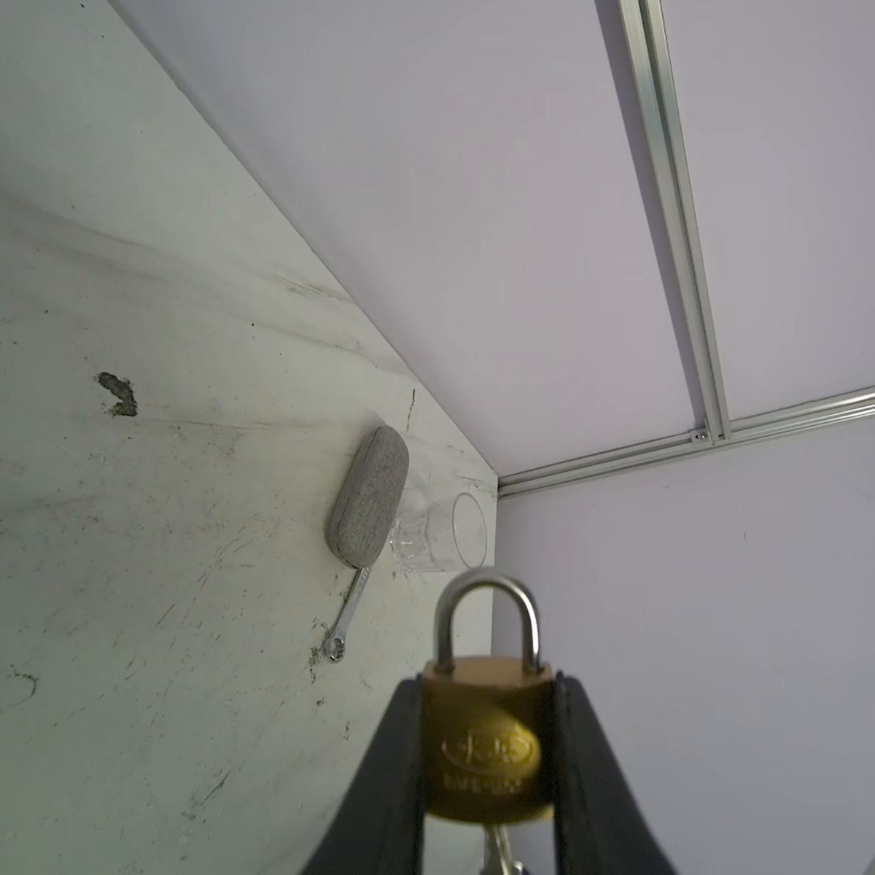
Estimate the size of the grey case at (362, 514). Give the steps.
Actual size: about 15.2 cm
Edge pixels: (345, 562), (395, 430)
Apparent size = sqrt((395 - 345)^2 + (562 - 430)^2) = 141 px
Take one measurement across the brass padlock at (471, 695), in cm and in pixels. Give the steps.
Actual size: about 2.2 cm
Edge pixels: (422, 695), (552, 695)
Apparent size = 552 - 422 = 130 px
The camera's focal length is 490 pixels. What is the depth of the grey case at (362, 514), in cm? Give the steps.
Distance from the camera = focal length * actual size / apparent size = 490 * 15.2 / 141 = 52.8 cm
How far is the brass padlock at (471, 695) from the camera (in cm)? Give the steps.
Distance from the camera = focal length * actual size / apparent size = 490 * 2.2 / 130 = 8.3 cm
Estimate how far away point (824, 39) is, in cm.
41.0
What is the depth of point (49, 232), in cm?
32.0
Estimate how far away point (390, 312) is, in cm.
65.4
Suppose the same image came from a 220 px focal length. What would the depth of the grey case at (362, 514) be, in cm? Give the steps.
Distance from the camera = focal length * actual size / apparent size = 220 * 15.2 / 141 = 23.7 cm
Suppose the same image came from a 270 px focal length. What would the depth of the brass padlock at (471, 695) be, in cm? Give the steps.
Distance from the camera = focal length * actual size / apparent size = 270 * 2.2 / 130 = 4.6 cm
